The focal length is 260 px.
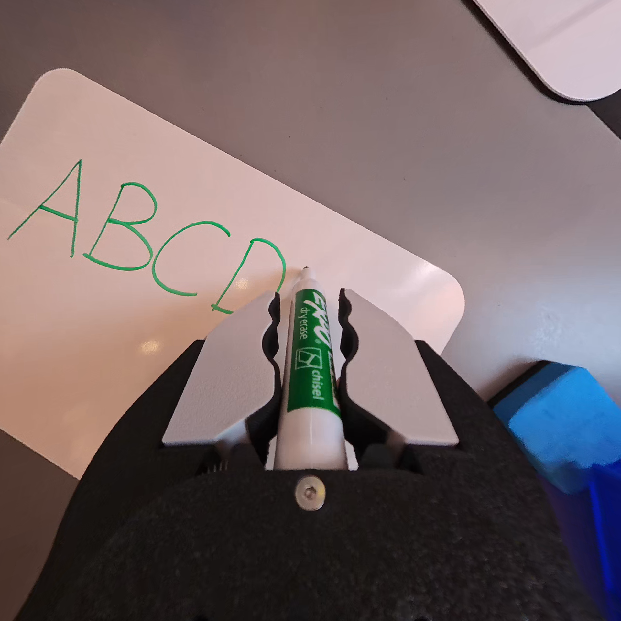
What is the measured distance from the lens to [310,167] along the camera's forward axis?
0.168 metres

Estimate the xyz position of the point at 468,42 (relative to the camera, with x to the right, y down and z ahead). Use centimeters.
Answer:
(10.0, -17.0, 16.5)

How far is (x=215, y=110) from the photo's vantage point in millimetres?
173

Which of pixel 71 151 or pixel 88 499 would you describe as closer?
pixel 88 499

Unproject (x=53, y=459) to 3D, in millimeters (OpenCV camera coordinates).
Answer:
(-167, 97, 170)

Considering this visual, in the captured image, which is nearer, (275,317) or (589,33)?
(275,317)

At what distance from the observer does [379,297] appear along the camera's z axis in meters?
0.162

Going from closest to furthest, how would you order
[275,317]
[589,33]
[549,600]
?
[549,600]
[275,317]
[589,33]

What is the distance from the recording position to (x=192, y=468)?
0.187ft

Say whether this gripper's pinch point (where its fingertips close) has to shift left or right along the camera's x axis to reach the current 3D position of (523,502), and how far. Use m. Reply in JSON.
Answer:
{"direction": "right", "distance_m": 0.042}

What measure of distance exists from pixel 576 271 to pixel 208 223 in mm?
230

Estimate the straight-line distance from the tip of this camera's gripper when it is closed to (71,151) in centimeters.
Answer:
19.3

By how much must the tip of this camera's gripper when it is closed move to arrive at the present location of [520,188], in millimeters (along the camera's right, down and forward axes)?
(129, -67, 16)

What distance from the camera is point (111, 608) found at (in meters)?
0.037

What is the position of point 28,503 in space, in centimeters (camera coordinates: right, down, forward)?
(-18.4, 12.6, 17.0)

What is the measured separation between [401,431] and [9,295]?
254 mm

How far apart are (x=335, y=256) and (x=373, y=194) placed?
0.046m

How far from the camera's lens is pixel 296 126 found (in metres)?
0.169

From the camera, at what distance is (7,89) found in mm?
181

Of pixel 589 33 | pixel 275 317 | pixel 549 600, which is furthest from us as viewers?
pixel 589 33

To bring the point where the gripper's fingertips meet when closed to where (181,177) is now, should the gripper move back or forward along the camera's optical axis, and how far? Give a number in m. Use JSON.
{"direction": "forward", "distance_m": 0.028}

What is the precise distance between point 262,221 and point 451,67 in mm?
154

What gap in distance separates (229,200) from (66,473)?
0.207 metres

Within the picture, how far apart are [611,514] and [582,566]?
0.062 meters

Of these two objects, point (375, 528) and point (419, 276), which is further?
point (419, 276)

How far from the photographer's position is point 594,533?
0.493 ft

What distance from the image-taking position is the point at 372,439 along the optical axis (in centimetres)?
6.9
